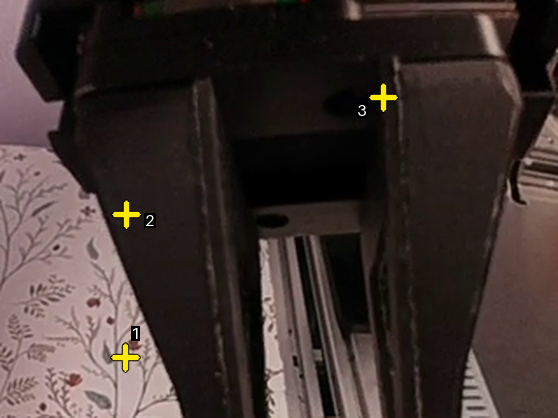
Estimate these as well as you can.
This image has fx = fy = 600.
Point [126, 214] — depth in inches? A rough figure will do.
3 inches
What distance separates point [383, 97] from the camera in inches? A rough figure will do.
4 inches
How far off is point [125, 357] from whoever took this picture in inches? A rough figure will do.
17 inches
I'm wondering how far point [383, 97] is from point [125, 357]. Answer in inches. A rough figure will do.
15 inches
